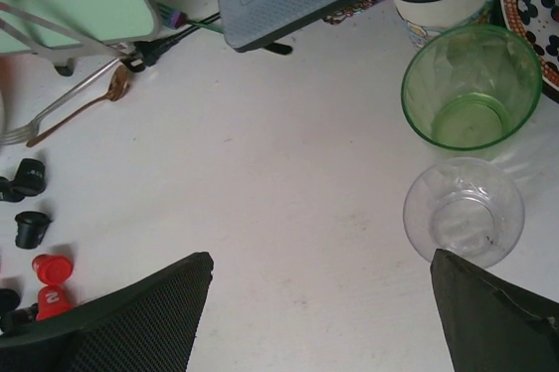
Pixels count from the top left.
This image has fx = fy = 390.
Operator: Q: how far are the fingertips from the cup @ (434, 3)?
Robot: 0.201m
